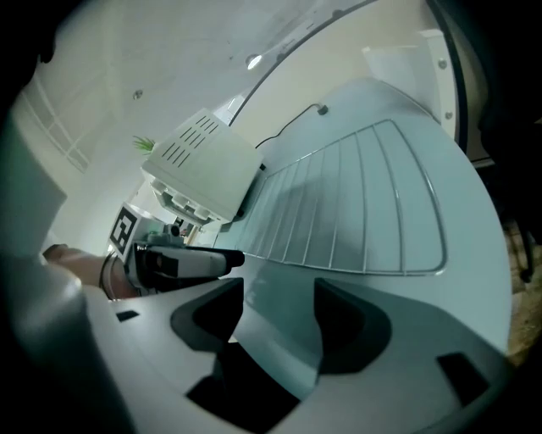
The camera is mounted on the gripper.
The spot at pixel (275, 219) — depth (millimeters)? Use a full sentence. The spot at pixel (275, 219) is at a depth of 218 millimetres.
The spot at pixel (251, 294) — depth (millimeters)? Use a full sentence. The spot at pixel (251, 294) is at a depth of 165 millimetres.
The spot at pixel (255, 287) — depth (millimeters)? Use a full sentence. The spot at pixel (255, 287) is at a depth of 169 millimetres.
